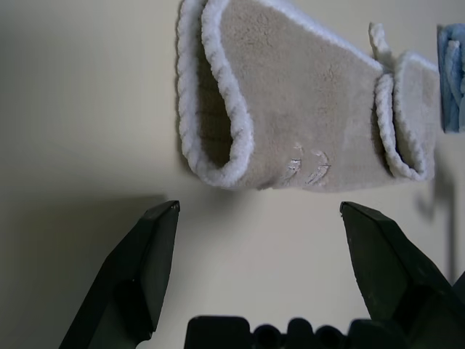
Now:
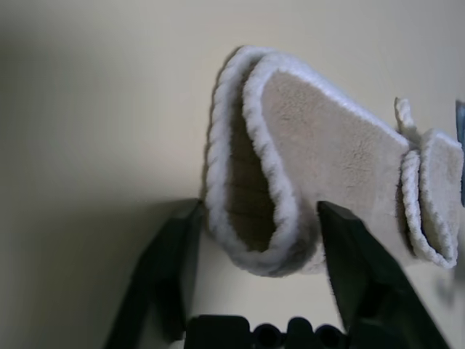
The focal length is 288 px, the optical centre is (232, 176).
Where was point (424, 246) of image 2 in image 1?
[398, 162]
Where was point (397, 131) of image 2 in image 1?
[372, 56]
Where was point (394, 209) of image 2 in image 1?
[369, 131]
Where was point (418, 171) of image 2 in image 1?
[392, 94]
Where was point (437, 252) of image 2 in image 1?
[410, 167]
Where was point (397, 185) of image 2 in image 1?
[371, 109]
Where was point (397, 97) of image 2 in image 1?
[371, 22]
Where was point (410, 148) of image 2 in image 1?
[384, 72]
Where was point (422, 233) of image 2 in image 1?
[396, 151]
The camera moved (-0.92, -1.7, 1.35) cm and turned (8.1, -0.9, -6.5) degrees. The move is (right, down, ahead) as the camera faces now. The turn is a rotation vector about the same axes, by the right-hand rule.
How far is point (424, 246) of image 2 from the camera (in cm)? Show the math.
Match in image 1: (398, 162)
Lens distortion: small
Without the rotation = (398, 162) rotated by (-8.1, 0.9, 6.5) degrees = (404, 222)
Disparity in y = 222 − 246 = -24 px
Pixels from centre = 222 − 176 = 46 px
Depth = (focal length × move down − pixels from centre × move ahead) / disparity = (288 × (-1.7) − 46 × 1.35) / (-24) = (-489.6 − 62.1) / (-24) = -551.7 / (-24) = 23.0 cm
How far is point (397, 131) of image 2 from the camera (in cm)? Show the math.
Match in image 1: (372, 56)
Lens distortion: small
Without the rotation = (372, 56) rotated by (-8.1, 0.9, 6.5) degrees = (381, 117)
Disparity in x = 381 − 397 = -16 px
Pixels from centre = 381 − 232 = 149 px
Depth = (focal length × move right − pixels from centre × move ahead) / disparity = (288 × (-0.92) − 149 × 1.35) / (-16) = (-264.96 − 201.15) / (-16) = -466.11 / (-16) = 29.1 cm
